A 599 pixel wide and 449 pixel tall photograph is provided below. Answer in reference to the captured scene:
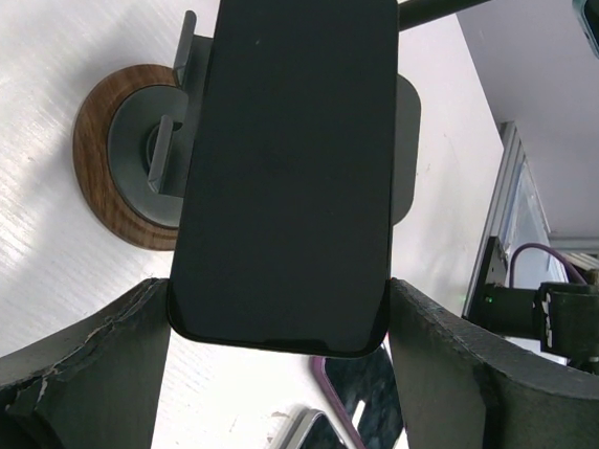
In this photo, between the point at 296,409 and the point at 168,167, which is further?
the point at 296,409

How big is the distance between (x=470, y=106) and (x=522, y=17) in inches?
5.53

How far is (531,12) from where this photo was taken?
0.582 m

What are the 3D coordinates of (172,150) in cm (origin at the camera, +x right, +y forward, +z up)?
(-4.6, 16.2, 2.7)

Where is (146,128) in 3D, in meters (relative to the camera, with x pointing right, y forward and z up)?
(-0.074, 0.216, 0.046)

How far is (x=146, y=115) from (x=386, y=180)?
0.131 meters

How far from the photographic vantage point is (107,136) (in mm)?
203

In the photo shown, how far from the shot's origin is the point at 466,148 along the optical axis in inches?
21.91

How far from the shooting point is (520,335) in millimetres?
549

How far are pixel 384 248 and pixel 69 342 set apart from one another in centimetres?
8.7

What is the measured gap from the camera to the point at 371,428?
368mm

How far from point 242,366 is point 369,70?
0.631 feet

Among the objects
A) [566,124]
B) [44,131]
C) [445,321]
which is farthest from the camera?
[566,124]

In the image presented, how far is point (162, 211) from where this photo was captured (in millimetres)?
224

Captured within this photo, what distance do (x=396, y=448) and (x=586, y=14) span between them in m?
0.361

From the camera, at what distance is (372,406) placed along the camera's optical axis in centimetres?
36.9

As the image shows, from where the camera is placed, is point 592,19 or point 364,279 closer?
point 364,279

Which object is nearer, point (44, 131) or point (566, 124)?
point (44, 131)

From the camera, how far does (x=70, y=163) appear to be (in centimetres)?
19.8

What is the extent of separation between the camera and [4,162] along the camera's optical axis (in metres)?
0.179

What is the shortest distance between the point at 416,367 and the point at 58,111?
0.586 ft

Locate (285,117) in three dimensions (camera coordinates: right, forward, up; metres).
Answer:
(-0.005, 0.146, 0.034)

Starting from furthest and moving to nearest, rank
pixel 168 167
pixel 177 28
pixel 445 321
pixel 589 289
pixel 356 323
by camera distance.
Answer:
pixel 589 289 → pixel 177 28 → pixel 168 167 → pixel 356 323 → pixel 445 321
